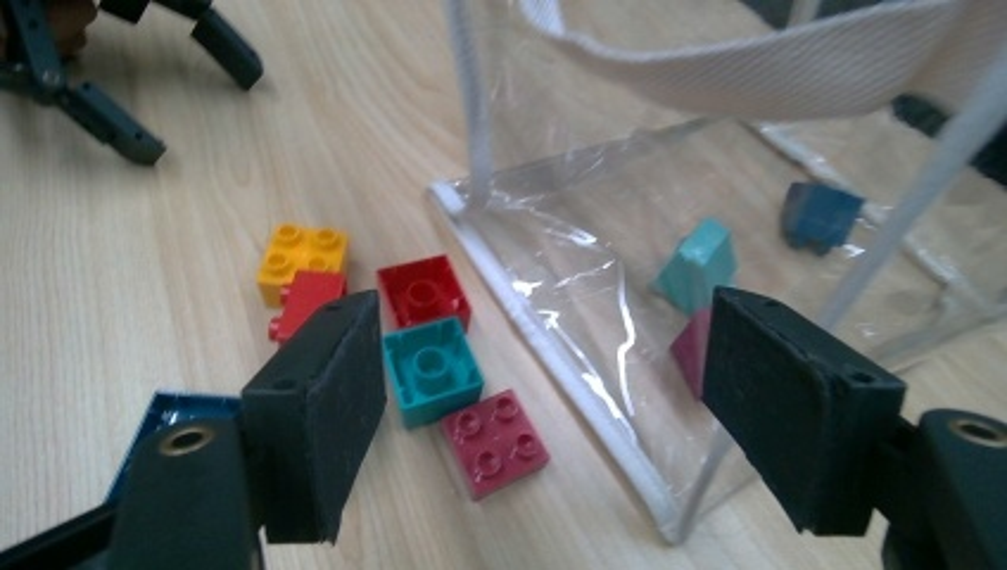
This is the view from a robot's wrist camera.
I'd like to know the distance between the small blue brick seen at (x=435, y=374) and the magenta plastic building block seen at (x=497, y=447). I need it in m.
Answer: 0.035
Say the depth of the small blue brick seen at (x=435, y=374). I need it in m.
Answer: 0.191
I'm curious how wide the magenta plastic building block seen at (x=497, y=447) is. I need it in m.
Answer: 0.030
Estimate depth: the magenta plastic building block seen at (x=497, y=447). I need it in m.
Answer: 0.191
